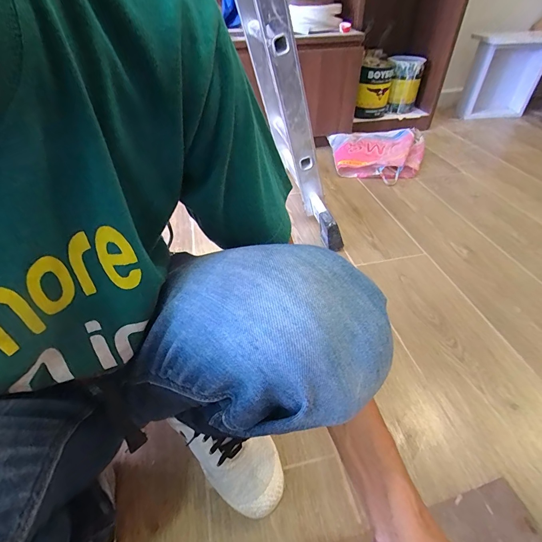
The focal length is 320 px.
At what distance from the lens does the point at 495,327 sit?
0.68 metres

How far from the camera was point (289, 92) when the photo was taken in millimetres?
732

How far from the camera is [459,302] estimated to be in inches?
29.15

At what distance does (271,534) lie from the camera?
42.8 centimetres

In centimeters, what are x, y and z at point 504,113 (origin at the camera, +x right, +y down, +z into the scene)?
(123.3, -83.0, 167.1)

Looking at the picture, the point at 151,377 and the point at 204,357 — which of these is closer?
the point at 204,357

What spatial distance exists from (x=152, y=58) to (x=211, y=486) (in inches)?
20.44

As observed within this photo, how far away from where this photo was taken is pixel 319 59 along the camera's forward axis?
1.22 meters

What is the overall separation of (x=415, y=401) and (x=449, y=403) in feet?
0.19

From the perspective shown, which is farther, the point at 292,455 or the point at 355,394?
the point at 292,455

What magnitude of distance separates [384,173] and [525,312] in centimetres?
68.1

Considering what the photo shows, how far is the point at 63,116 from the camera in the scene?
161mm

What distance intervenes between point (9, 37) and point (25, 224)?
0.09 meters

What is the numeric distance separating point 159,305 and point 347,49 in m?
1.29

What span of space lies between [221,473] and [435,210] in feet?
3.13

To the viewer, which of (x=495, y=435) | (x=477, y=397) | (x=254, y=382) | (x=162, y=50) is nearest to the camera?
(x=254, y=382)

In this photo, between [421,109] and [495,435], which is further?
[421,109]

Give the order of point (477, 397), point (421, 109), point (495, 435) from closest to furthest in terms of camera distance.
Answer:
point (495, 435), point (477, 397), point (421, 109)

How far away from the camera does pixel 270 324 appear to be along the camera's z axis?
0.15 metres

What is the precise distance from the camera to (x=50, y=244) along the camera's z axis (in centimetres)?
19.1

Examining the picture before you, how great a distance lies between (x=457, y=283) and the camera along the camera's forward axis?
778 millimetres

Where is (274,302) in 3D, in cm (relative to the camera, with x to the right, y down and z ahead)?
(0.2, 1.6, 15.6)

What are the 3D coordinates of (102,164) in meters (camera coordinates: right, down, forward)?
(-0.096, -0.061, 0.180)
